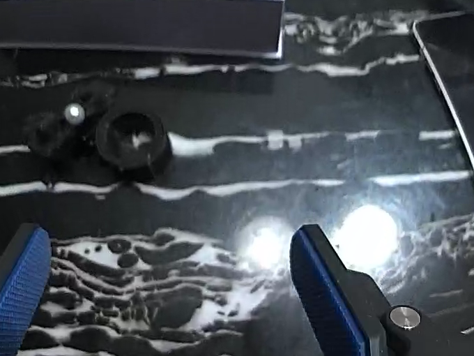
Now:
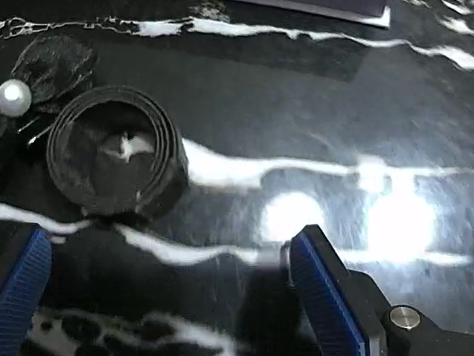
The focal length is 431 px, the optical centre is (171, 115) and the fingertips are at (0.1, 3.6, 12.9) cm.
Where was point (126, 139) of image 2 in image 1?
[135, 136]
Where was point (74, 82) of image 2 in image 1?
[107, 103]
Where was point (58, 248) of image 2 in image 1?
[102, 202]
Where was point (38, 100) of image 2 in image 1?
[88, 114]
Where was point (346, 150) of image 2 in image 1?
[259, 128]
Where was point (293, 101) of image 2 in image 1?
[227, 106]
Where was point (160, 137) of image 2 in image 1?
[157, 127]
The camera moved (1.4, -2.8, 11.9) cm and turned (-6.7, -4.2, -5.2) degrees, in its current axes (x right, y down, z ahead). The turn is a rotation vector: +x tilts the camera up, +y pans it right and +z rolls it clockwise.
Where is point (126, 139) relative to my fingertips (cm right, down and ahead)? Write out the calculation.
In image 1: (135, 136)
Lens distortion: small
With the camera's turn undone = (135, 136) rotated by (6.7, 4.2, 5.2) degrees = (167, 84)
Parallax in y = 84 - 139 = -55 px
Pixels from centre = 84 - 115 = -31 px
Depth = (focal length × move down - pixels from centre × move ahead) / parallax = (431 × (-2.8) - (-31) × 11.9) / (-55) = (-1206.8 - (-368.9)) / (-55) = -837.9 / (-55) = 15.2 cm
Right of the camera = (x - centre x) × depth / focal length = (126 - 171) × 15.2 / 431 = -1.6 cm
Down from the camera = (y - centre y) × depth / focal length = (139 - 115) × 15.2 / 431 = 0.8 cm
From the fingertips = (right, down, depth) - fingertips = (-1.6, 0.8, 15.2) - (0.1, 3.6, 12.9) = (-1.7, -2.8, 2.3) cm
Would the fingertips close on that exact spot? no
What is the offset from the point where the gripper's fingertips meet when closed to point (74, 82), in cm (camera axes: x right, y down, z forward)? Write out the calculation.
In image 1: (107, 103)
Lens distortion: small
With the camera's turn undone = (107, 103) rotated by (6.7, 4.2, 5.2) degrees = (142, 48)
Parallax in x = 142 - 74 = 68 px
Pixels from centre = 142 - 171 = -29 px
Depth = (focal length × move right - pixels from centre × move ahead) / parallax = (431 × 1.4 - (-29) × 11.9) / 68 = (603.4 - (-345.1)) / 68 = 948.5 / 68 = 13.9 cm
Right of the camera = (x - centre x) × depth / focal length = (74 - 171) × 13.9 / 431 = -3.1 cm
Down from the camera = (y - centre y) × depth / focal length = (82 - 115) × 13.9 / 431 = -1.1 cm
From the fingertips = (right, down, depth) - fingertips = (-3.1, -1.1, 13.9) - (0.1, 3.6, 12.9) = (-3.2, -4.7, 1.0) cm
Would the fingertips close on that exact spot? no
